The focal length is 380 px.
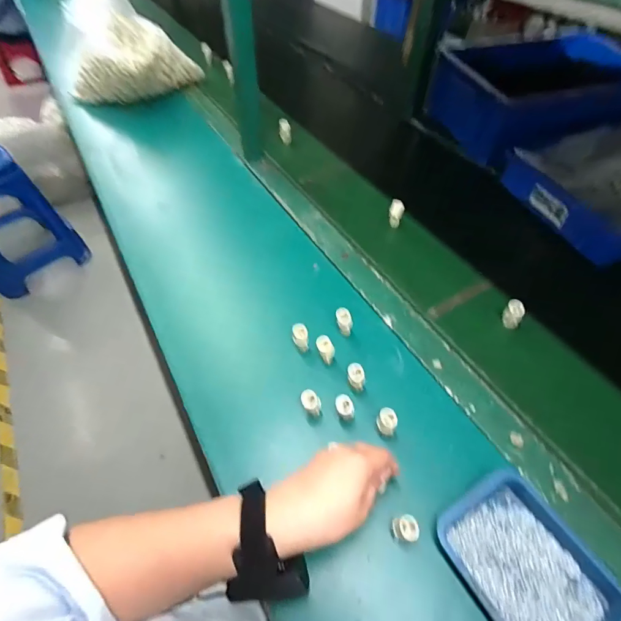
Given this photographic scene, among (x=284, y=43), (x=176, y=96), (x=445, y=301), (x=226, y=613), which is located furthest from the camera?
(x=284, y=43)

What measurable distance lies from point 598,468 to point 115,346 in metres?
1.986

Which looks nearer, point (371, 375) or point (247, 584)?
point (247, 584)

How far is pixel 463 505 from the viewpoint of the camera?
0.405 m

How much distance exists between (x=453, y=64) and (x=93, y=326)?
1.804 metres

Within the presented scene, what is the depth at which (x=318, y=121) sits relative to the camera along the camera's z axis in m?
1.682

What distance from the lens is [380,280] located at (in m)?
0.615

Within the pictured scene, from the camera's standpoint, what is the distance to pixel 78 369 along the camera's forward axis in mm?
1818

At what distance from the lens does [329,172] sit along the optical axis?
0.829 m

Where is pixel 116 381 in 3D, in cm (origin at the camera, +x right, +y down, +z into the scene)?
(-101.8, 37.0, 196.7)

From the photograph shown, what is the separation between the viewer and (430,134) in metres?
0.860

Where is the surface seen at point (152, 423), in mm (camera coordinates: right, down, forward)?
(-481, 345, 1145)

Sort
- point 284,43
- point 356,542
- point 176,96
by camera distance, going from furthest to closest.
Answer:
point 284,43 > point 176,96 > point 356,542

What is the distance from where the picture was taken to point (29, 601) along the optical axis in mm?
251

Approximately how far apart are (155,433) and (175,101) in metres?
0.963

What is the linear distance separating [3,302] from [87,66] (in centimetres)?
105.7

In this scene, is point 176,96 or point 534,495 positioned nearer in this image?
point 534,495

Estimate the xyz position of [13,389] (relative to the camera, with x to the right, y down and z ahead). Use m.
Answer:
(-1.283, 0.343, 1.624)

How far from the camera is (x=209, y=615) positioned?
1.558ft

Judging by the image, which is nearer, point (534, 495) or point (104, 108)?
point (534, 495)

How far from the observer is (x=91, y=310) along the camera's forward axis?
1.789 m

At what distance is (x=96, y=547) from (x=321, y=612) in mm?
223

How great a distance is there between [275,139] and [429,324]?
573 mm
